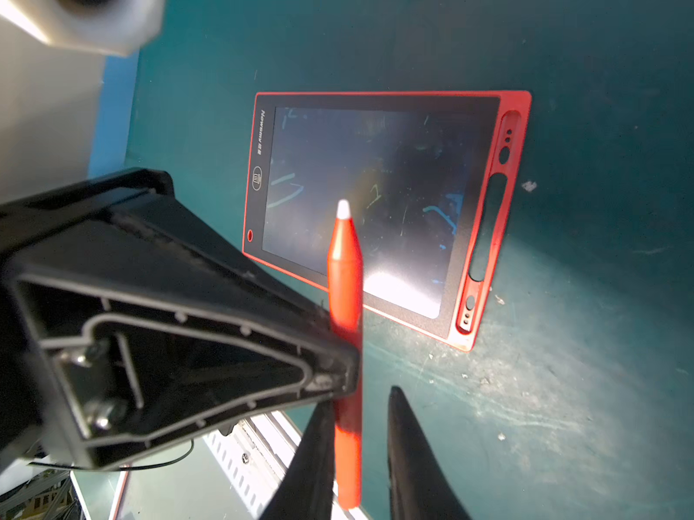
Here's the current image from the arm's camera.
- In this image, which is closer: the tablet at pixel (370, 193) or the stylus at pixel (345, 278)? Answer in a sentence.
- The stylus is nearer.
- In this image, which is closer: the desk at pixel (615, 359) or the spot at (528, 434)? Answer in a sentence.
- The desk at pixel (615, 359) is nearer.
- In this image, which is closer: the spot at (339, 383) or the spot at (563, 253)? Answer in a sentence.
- The spot at (339, 383) is nearer.
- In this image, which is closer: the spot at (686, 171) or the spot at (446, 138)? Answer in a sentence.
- The spot at (686, 171) is nearer.
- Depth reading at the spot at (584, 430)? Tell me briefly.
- Around 156 mm.
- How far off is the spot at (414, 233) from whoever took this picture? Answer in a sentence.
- Its depth is about 195 mm.
